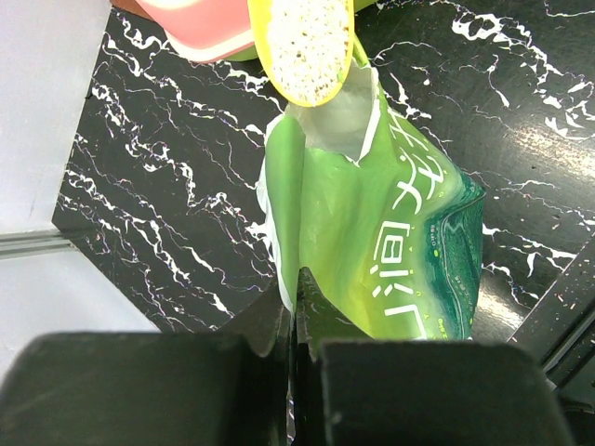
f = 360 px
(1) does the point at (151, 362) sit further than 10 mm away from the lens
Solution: yes
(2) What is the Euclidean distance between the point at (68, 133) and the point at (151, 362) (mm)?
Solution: 725 mm
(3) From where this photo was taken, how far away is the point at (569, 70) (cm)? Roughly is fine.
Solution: 31 cm
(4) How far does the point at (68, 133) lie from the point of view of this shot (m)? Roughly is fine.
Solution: 0.62 m
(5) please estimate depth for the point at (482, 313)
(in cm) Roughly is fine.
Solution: 35 cm
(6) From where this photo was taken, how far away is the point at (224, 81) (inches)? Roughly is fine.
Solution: 19 in
